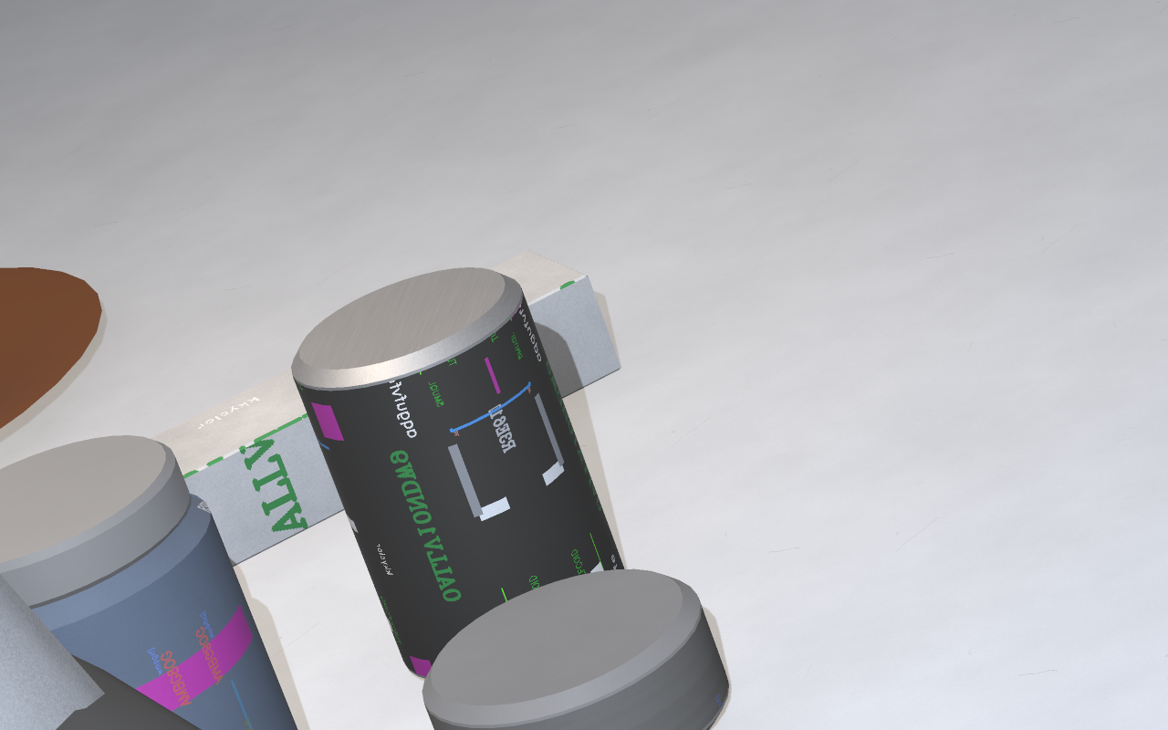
### how far the point at (413, 383) from the point at (272, 446)
Use metres. No need to be exact. Return JSON.
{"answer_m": 0.2}

### Of the point at (29, 404) and the can at (450, 452), which one is farther from the camera? Return JSON.
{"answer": "point at (29, 404)"}

### Any idea how far the can at (450, 452) is from the point at (566, 333)? Use metres. No need to be exact. Return JSON.
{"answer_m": 0.2}

### Check which of the point at (166, 0) and the point at (443, 693) is farther from the camera. Return JSON.
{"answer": "point at (166, 0)"}

### From where this photo was taken, how far away is the point at (272, 446)? Use metres. No need to be exact. Return JSON.
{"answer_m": 1.6}

### is the point at (566, 333) nearer to camera compared to the point at (413, 383)
Return JSON.
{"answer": false}

### How far does the camera sit from the point at (40, 145)? Use metres. No need to be exact. Return JSON.
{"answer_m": 2.1}

